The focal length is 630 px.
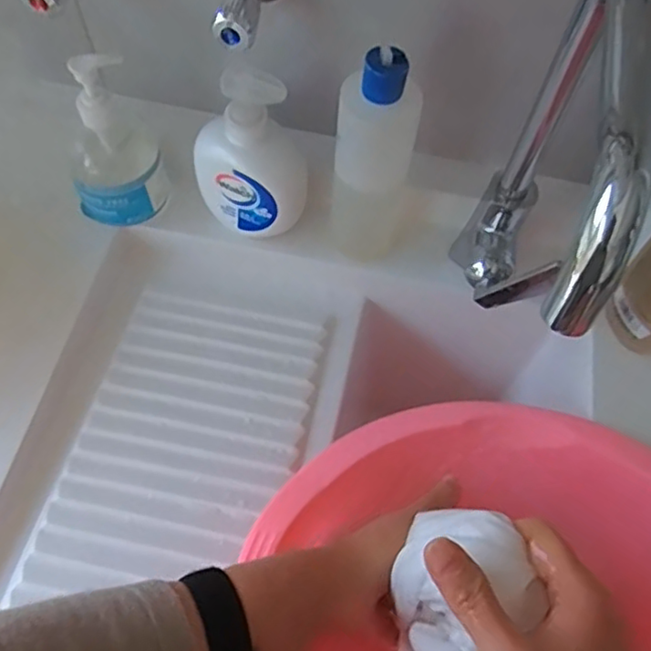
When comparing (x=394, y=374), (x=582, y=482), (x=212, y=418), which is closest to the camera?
(x=582, y=482)

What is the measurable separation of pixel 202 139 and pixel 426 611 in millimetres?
421

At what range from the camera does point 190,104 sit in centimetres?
66.1

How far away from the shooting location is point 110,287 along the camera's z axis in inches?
23.73

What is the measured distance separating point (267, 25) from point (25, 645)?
473mm

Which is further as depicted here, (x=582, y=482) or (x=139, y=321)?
(x=139, y=321)

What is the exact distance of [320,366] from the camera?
1.940 feet

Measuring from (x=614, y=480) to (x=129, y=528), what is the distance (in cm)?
38.7

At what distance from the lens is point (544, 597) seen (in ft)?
0.950

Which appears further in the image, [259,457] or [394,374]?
[394,374]

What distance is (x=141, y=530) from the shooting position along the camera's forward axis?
0.510m

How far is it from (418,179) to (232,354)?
0.248 m

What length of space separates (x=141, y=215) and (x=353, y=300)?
0.225 metres

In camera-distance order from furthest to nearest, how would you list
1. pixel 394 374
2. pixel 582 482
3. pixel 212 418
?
pixel 394 374 → pixel 212 418 → pixel 582 482

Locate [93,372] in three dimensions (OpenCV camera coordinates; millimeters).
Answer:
(-212, 43, 573)

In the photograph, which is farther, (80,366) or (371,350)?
(371,350)

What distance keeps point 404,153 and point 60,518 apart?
1.349ft

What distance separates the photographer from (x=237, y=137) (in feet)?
1.735

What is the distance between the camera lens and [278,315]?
0.629 meters

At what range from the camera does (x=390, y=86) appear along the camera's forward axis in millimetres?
457

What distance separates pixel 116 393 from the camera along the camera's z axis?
567mm

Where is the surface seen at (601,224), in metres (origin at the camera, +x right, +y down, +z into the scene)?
(0.114, -0.041, 0.258)

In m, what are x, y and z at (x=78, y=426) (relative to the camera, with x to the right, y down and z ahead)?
(-0.217, 0.089, 0.550)
